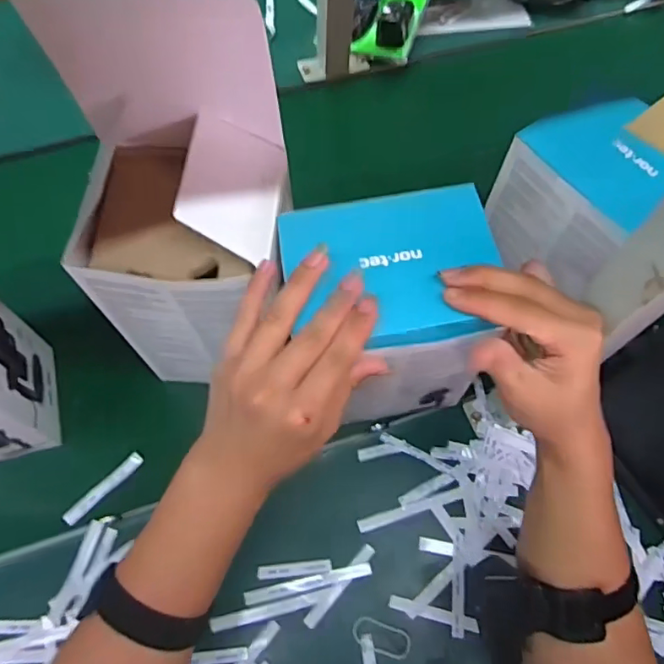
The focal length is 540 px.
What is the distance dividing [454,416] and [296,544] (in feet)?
0.676

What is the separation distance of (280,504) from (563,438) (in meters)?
0.279

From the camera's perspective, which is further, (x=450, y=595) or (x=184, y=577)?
(x=450, y=595)

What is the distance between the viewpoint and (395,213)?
40.3 centimetres

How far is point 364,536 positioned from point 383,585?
0.046 m

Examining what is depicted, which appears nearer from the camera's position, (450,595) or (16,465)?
(450,595)

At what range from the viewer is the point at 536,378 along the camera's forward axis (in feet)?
1.148

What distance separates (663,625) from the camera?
50.0 cm

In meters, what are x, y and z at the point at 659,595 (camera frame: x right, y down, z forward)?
(0.306, 0.246, 0.510)

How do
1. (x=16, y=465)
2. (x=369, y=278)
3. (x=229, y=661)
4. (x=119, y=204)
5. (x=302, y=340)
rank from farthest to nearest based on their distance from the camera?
(x=16, y=465) → (x=229, y=661) → (x=119, y=204) → (x=369, y=278) → (x=302, y=340)

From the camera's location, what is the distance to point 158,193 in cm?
42.3

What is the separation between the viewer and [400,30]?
78.0cm

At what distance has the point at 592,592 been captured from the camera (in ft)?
1.274

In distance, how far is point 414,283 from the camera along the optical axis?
0.371 meters

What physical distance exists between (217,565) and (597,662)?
27.2 centimetres

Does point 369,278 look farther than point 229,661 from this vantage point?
No

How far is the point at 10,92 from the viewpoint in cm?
94.3

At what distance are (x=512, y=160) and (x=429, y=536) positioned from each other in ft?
1.157

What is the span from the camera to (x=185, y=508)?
13.87 inches

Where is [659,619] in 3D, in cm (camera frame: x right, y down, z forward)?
(30.1, 26.5, 50.2)

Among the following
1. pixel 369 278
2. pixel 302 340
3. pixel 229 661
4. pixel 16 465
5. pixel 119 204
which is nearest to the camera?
pixel 302 340

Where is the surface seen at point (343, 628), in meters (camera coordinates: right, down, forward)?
(0.010, 0.267, 0.487)

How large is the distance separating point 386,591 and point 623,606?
19.8 centimetres
